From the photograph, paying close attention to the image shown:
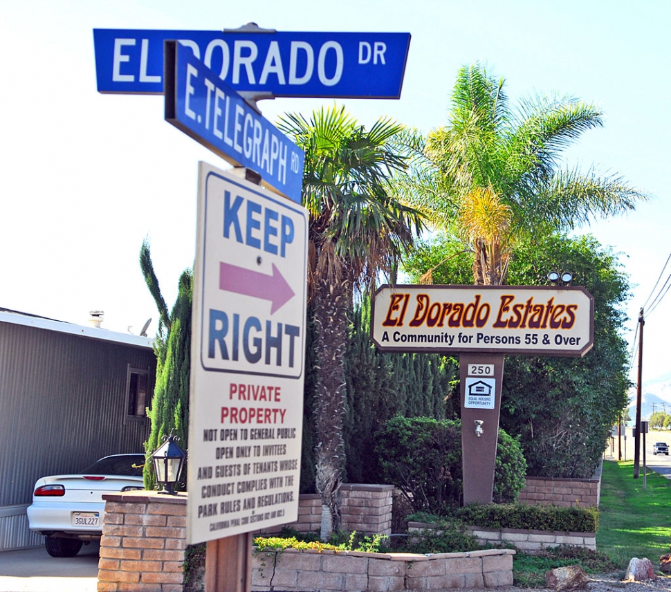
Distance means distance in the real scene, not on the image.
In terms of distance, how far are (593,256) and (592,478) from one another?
19.8 ft

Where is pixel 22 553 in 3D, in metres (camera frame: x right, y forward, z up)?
(-4.35, 11.05, -3.58)

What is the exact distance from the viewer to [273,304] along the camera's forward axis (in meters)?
2.92

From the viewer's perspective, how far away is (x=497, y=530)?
36.1 feet

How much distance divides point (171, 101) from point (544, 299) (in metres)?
10.0

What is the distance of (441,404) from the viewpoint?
54.4 ft

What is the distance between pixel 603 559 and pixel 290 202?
9157mm

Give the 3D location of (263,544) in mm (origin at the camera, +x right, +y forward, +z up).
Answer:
(-798, 8773, -2746)

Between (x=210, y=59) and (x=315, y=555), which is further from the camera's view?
(x=315, y=555)

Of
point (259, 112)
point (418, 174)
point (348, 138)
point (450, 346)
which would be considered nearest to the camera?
point (259, 112)

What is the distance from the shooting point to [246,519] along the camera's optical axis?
2707 millimetres

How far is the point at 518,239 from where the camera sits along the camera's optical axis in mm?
15109

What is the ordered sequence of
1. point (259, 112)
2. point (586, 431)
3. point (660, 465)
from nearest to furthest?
point (259, 112)
point (586, 431)
point (660, 465)

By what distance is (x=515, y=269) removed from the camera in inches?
834

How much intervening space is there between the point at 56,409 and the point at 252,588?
5103 mm

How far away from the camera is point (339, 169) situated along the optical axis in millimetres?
10078

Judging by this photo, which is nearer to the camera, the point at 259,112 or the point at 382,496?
the point at 259,112

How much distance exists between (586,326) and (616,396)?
14706 millimetres

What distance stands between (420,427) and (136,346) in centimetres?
482

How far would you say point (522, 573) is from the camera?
9602mm

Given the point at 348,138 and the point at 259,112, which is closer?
the point at 259,112

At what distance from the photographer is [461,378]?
40.9 feet

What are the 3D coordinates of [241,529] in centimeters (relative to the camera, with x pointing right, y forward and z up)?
(-32, 267, -78)
